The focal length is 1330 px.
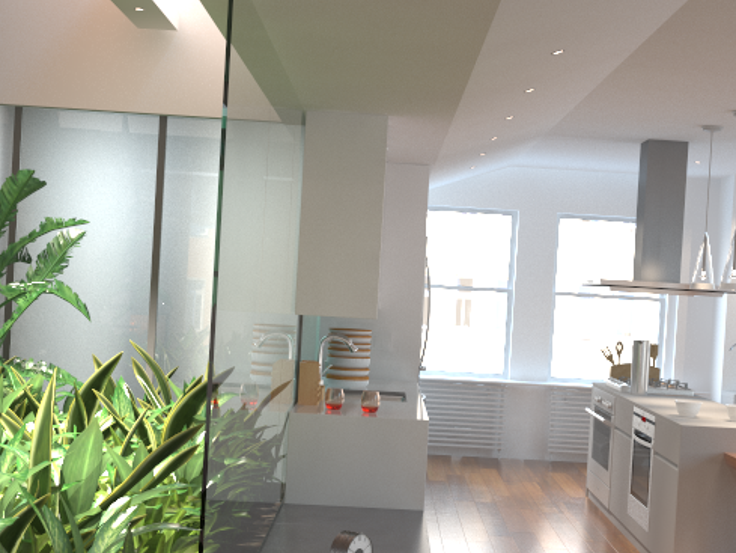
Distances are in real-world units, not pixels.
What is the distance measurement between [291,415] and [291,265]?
0.77 m

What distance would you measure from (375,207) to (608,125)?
8.07 feet

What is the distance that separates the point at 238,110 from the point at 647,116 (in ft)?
14.7

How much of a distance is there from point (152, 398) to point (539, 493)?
3.74 metres

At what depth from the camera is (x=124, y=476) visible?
14.5ft

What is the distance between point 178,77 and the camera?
7052mm

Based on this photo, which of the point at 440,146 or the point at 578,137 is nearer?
the point at 440,146

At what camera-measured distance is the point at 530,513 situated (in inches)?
344

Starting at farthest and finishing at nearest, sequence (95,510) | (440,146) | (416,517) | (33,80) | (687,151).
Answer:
(687,151), (440,146), (33,80), (416,517), (95,510)

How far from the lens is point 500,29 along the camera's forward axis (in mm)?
4220

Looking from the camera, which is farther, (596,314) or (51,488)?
(596,314)

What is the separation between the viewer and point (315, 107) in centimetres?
635

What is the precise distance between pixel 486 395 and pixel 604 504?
2873 millimetres

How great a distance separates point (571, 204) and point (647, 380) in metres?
3.26

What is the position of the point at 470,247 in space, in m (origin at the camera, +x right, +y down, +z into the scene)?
(0.90, -0.25, 11.68)

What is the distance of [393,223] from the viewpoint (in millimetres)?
8960

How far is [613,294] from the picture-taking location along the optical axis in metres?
11.6

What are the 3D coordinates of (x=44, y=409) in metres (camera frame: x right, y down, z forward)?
(-0.93, 0.38, 3.90)

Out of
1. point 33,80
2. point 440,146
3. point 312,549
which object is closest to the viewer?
point 312,549

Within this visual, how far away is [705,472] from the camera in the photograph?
6.65 metres

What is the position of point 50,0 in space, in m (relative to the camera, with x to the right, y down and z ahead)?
(-1.64, -1.42, 7.07)

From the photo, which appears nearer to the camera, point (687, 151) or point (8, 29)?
point (8, 29)

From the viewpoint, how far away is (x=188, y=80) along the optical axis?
7.05 m
